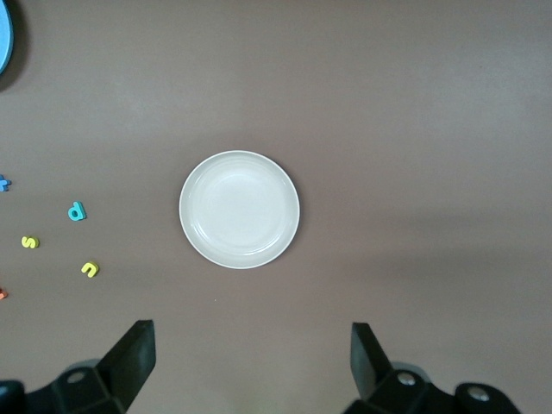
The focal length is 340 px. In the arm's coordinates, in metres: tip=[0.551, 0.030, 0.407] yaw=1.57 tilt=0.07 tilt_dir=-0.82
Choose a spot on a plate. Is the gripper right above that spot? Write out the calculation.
Plate: at (238, 196)
Going straight down, the gripper lands at: (281, 205)
Error right in the image ≈ -0.072 m
Error up in the image ≈ 0.016 m
Image right, in the arm's axes = (cos(yaw), sin(yaw)) = (cos(1.57), sin(1.57)) = (0.001, 1.000)
Image up, in the arm's axes = (-sin(yaw), cos(yaw)) = (-1.000, 0.001)
Move = error right · image right + error up · image up = -0.072 · (0.001, 1.000) + 0.016 · (-1.000, 0.001) = (-0.016, -0.072) m
Goal = tip + move = (0.551, 0.030) + (-0.016, -0.072) = (0.535, -0.042) m
Length of the move = √((-0.016)² + (-0.072)²) = 0.074 m
Lined up (within 0.02 m)? 0.074 ≥ 0.02, so no
